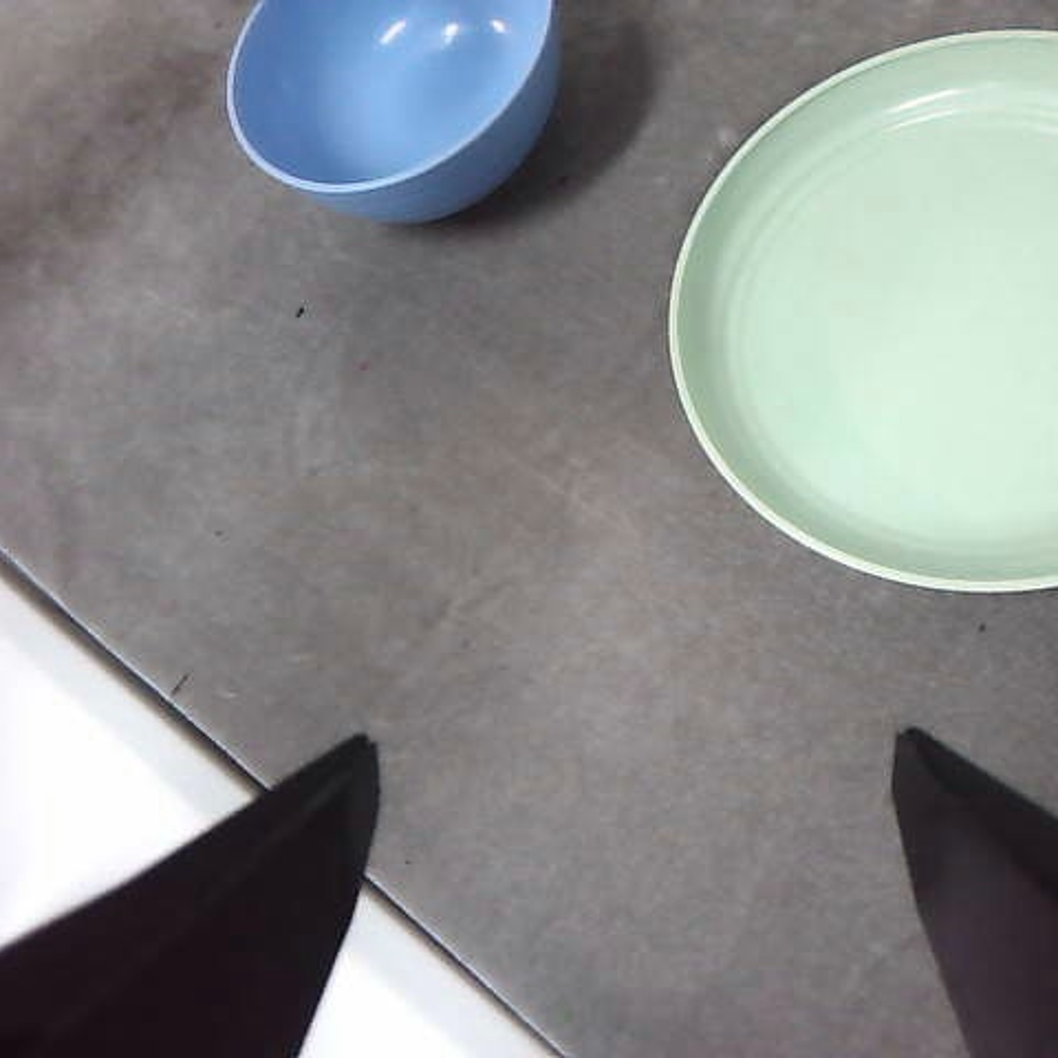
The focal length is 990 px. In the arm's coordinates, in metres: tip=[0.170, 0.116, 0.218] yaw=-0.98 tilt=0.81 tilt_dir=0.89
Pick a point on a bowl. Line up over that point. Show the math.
Bowl: at (393, 100)
Where the gripper would land: (825, 870)
Error right in the picture ≈ -0.160 m
Error up in the picture ≈ 0.316 m
Picture right, in the arm's axes = (cos(yaw), sin(yaw)) = (cos(-0.98), sin(-0.98)) = (0.557, -0.830)
Picture up, in the arm's axes = (-sin(yaw), cos(yaw)) = (0.830, 0.557)
Move = error right × picture right + error up × picture up = -0.160 × (0.557, -0.830) + 0.316 × (0.830, 0.557) = (0.173, 0.309) m
Target = tip + move = (0.170, 0.116) + (0.173, 0.309) = (0.343, 0.425) m
Length of the move = √(0.173² + 0.309²) = 0.354 m
Lined up before the move (within 0.02 m)? 0.354 ≥ 0.02, so no
